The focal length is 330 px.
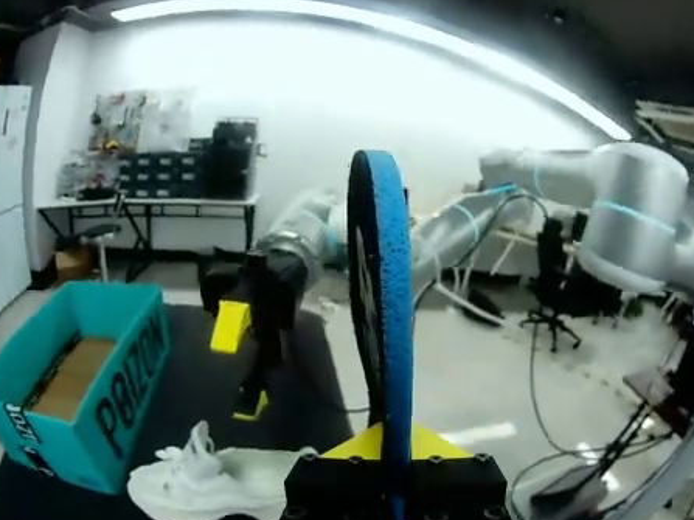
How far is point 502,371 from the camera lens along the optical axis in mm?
2037

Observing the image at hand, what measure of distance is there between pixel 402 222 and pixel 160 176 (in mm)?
2907

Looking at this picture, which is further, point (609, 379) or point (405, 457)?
point (609, 379)

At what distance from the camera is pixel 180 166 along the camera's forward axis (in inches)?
95.22

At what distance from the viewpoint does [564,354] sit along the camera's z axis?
2.318 meters

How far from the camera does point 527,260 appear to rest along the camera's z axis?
3.708m

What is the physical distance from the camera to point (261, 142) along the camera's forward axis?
2.774 metres

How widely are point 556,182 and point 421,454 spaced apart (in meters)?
0.477

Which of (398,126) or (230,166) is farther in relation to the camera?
(398,126)

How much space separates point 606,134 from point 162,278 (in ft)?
17.788

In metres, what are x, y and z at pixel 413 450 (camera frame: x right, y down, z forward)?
(0.018, 0.056, 0.083)

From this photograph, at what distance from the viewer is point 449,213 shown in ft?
1.759

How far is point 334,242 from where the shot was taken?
47.6cm

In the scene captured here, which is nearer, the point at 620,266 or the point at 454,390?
the point at 620,266

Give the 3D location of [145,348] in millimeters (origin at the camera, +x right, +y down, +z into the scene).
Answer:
(-390, 149, 521)

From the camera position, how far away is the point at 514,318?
2887 mm

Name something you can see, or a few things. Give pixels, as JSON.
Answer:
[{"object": "insole", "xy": [382, 308]}, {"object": "teal shoebox", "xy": [73, 385]}]

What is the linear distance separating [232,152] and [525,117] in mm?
2988
